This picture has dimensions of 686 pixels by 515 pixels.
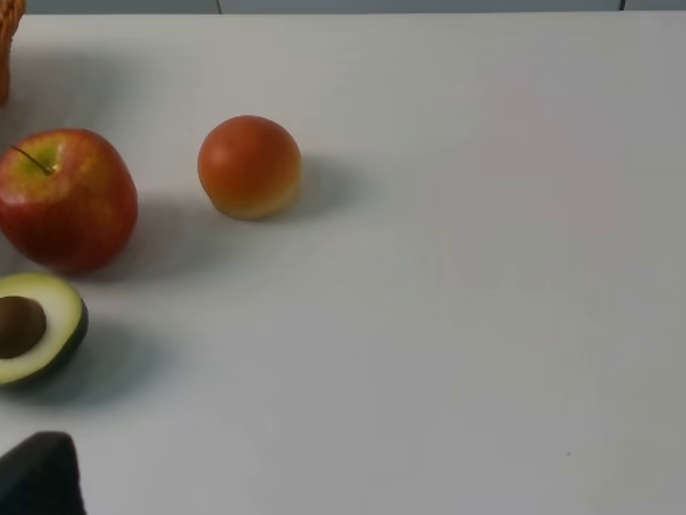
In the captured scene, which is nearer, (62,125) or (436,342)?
(436,342)

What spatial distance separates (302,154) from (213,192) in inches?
3.17

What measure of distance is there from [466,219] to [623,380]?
14.1cm

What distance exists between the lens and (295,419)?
16.64 inches

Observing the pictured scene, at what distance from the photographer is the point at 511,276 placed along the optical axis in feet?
1.554

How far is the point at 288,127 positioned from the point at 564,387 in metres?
0.275

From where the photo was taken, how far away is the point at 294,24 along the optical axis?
2.190 ft

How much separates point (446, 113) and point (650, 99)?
145 millimetres

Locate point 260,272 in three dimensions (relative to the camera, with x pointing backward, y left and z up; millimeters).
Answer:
(-491, 50, -9)

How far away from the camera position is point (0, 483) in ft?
0.335

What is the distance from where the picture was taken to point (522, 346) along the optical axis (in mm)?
440

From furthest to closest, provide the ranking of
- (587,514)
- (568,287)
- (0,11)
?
(0,11) > (568,287) > (587,514)

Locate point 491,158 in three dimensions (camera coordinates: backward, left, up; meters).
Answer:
(-0.542, -0.101, 0.067)

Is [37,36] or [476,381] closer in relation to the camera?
[476,381]

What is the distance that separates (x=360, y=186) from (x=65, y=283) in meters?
0.194

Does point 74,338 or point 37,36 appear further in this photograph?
point 37,36

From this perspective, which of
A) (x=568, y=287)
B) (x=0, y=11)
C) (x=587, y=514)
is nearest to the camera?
(x=587, y=514)

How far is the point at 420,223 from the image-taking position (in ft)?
1.665

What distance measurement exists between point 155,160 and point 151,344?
159 mm

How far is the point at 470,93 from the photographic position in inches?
23.23

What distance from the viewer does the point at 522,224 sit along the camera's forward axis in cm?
50.0

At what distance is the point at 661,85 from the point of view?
22.81 inches

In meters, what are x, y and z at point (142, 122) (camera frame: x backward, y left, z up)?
(-0.598, 0.147, 0.099)
